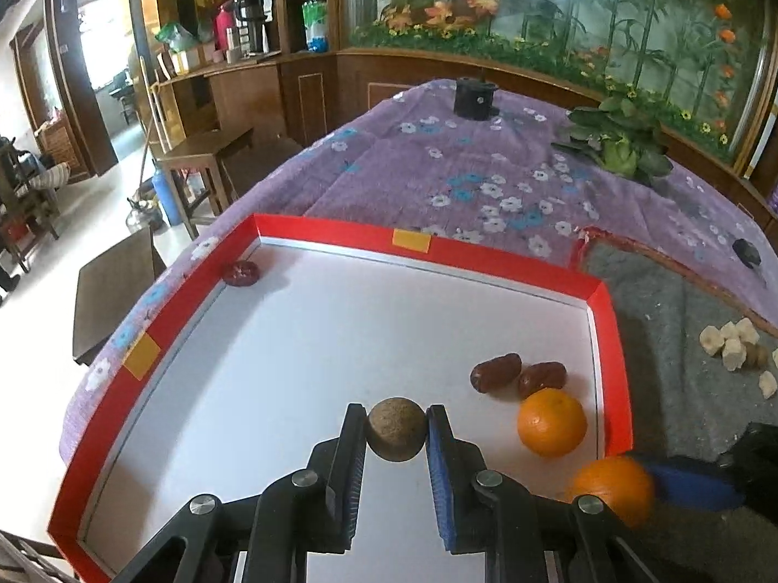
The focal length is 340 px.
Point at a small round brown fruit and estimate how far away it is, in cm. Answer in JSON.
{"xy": [395, 430], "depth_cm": 10.5}
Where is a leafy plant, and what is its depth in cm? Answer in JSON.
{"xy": [625, 142], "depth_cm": 31.1}
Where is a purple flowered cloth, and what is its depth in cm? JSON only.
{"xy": [451, 165], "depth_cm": 32.4}
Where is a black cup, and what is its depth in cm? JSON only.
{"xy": [474, 98], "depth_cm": 39.5}
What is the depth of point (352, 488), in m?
0.077
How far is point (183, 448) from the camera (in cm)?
14.1
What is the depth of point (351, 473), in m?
0.081
